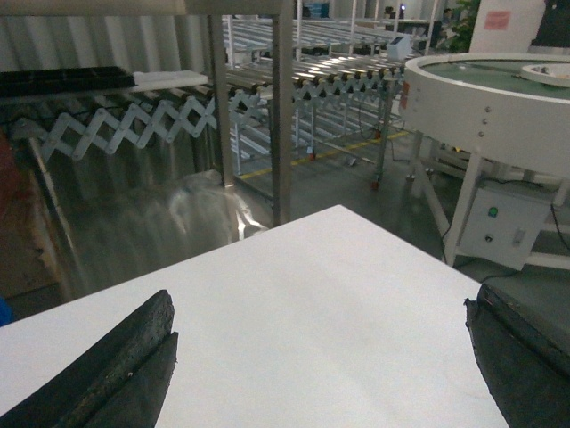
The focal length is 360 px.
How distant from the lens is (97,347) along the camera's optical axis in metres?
0.08

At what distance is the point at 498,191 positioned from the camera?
1.49 meters

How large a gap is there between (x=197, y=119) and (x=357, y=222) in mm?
1205

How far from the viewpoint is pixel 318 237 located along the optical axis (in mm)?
619

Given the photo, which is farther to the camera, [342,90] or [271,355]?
[342,90]

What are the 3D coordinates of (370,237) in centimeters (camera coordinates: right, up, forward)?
(13.0, -2.6, 62.0)

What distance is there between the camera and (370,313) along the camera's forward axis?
47.0 cm

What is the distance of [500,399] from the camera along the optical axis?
0.09 meters

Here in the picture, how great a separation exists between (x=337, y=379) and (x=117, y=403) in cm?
34.8

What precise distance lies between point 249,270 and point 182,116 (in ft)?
3.92

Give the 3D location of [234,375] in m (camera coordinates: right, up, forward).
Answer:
(-0.064, -0.163, 0.384)

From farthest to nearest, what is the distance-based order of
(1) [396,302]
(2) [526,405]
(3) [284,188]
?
(3) [284,188]
(1) [396,302]
(2) [526,405]

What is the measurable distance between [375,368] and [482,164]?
1340mm

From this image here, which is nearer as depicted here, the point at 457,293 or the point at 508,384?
the point at 508,384

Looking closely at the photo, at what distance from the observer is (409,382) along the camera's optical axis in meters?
0.38

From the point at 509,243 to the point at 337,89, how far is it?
1.24 m

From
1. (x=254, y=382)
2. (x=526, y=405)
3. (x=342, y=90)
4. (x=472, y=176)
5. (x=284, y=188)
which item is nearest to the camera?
(x=526, y=405)

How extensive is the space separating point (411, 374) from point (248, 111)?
61.41 inches

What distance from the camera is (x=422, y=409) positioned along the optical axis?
35.4cm

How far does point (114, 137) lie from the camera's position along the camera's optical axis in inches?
54.42

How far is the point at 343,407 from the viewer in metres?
0.36

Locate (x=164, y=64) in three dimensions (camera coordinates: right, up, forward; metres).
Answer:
(-0.750, 0.911, 2.079)

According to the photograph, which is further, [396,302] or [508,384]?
[396,302]
